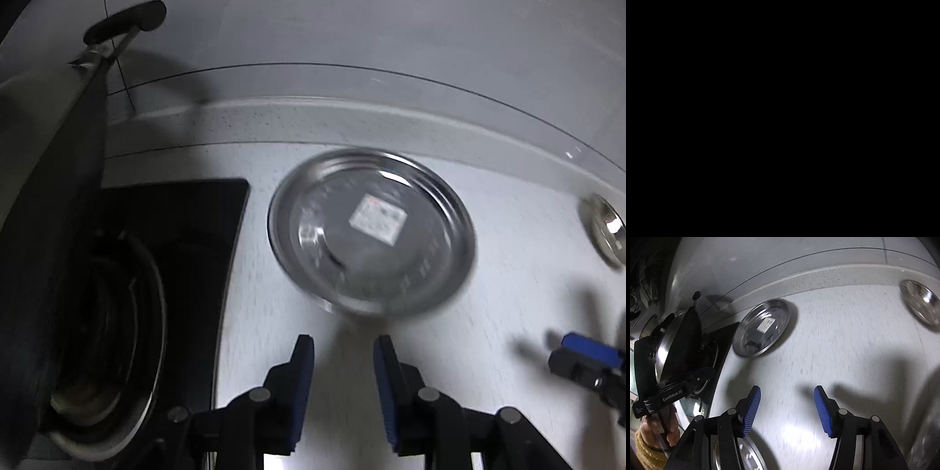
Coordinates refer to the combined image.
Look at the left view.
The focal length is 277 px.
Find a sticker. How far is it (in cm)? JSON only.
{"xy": [371, 233], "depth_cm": 22.7}
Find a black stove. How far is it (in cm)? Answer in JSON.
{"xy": [178, 219], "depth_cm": 21.1}
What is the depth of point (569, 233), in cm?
26.5
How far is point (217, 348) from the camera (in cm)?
17.2
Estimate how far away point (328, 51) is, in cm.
18.4
